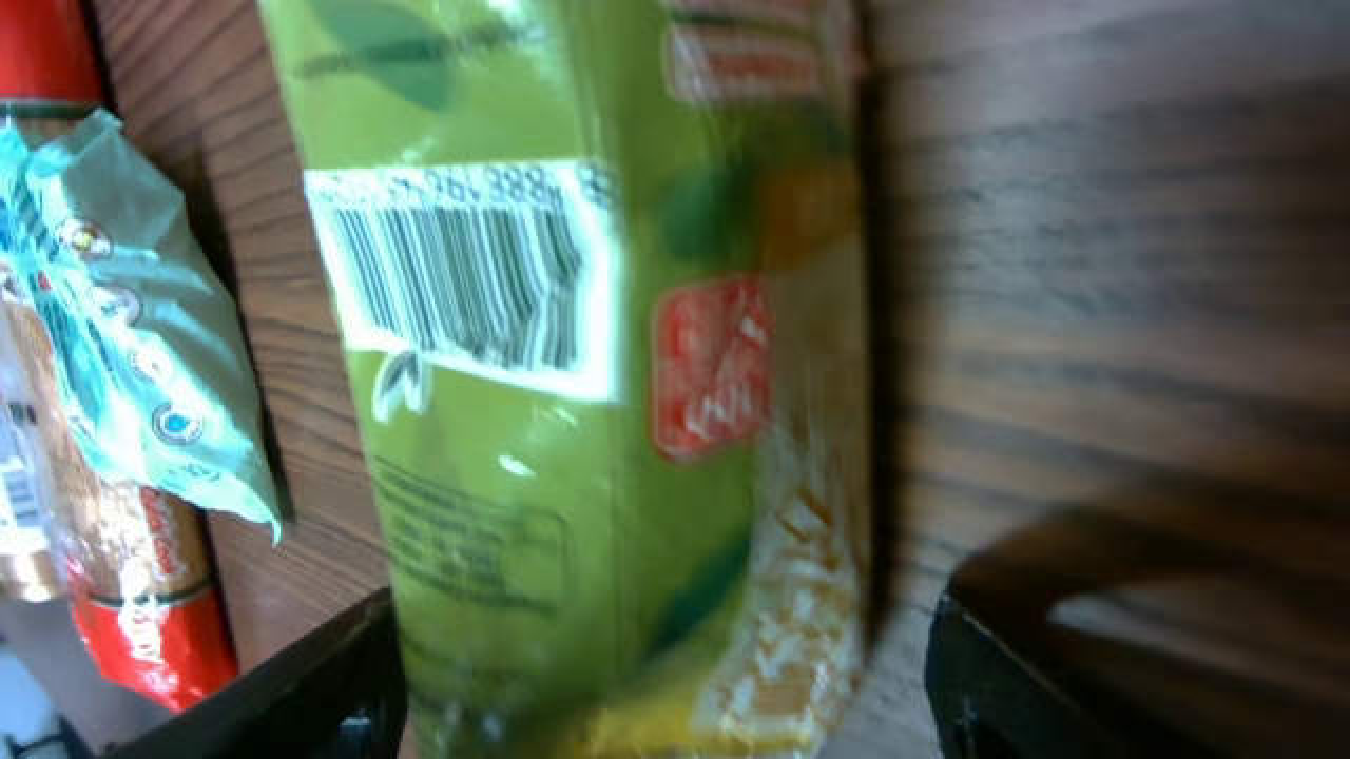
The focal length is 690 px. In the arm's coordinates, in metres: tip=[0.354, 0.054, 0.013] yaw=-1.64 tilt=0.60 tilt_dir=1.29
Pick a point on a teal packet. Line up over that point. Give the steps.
Teal packet: pixel (100, 254)
Going straight down, the gripper lands at: (667, 627)
Gap right in the picture ≈ -0.179 m
Gap up in the picture ≈ 0.038 m
Picture right, in the arm's axes = (cos(yaw), sin(yaw)) = (cos(-1.64), sin(-1.64)) = (-0.069, -0.998)
Picture up, in the arm's axes = (-sin(yaw), cos(yaw)) = (0.998, -0.069)
Move = gap right × picture right + gap up × picture up = -0.179 × (-0.069, -0.998) + 0.038 × (0.998, -0.069) = (0.050, 0.176) m
Goal = tip + move = (0.354, 0.054) + (0.050, 0.176) = (0.404, 0.230) m
Distance to move = √(0.050² + 0.176²) = 0.183 m
Lined up to begin with (within 0.02 m)? 0.183 ≥ 0.02, so no
